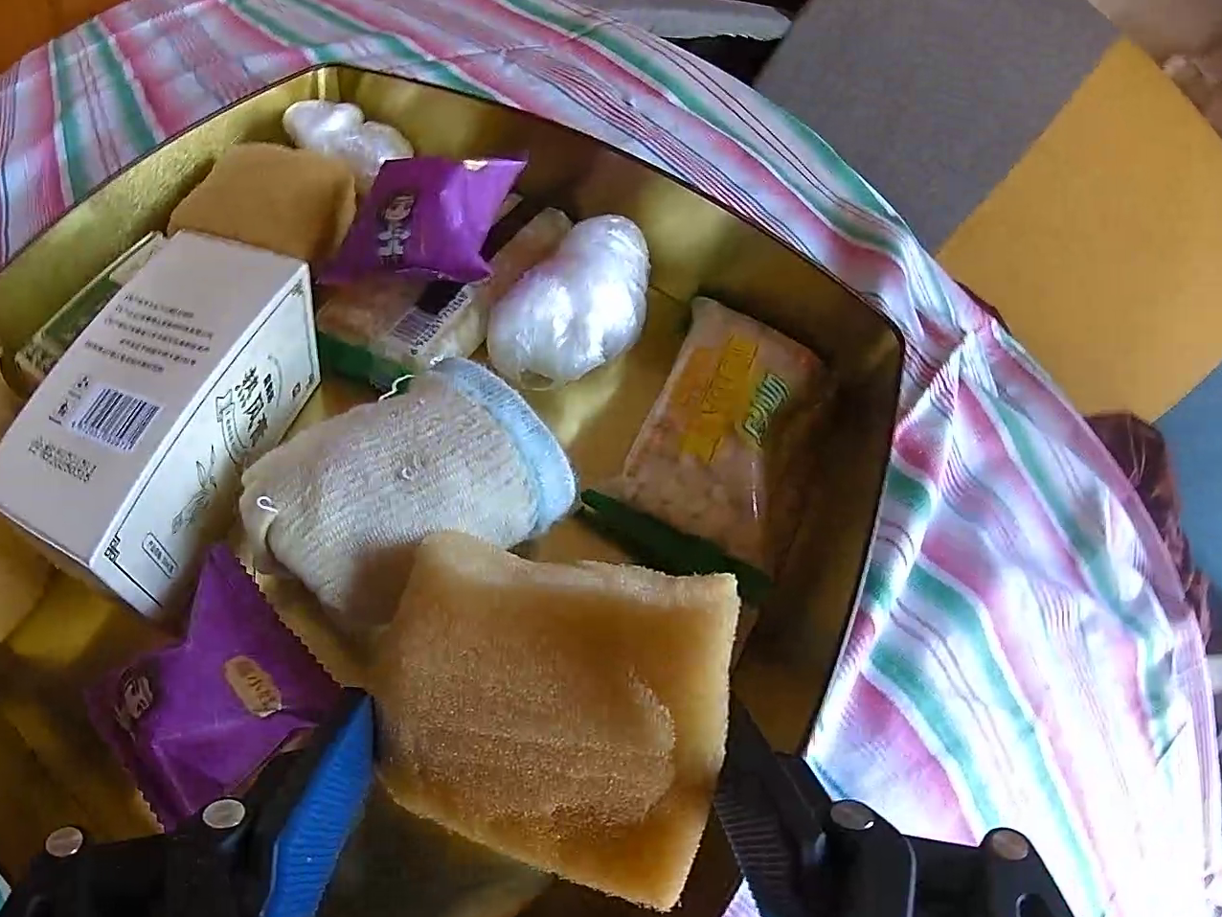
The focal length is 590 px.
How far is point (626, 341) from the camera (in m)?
0.186
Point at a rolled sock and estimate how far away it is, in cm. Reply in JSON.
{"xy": [406, 472], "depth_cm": 12.8}
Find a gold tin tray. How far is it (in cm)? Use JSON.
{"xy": [866, 482], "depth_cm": 14.8}
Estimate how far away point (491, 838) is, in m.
0.098
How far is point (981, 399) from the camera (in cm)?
24.4
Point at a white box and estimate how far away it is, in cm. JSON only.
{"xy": [157, 405], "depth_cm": 11.2}
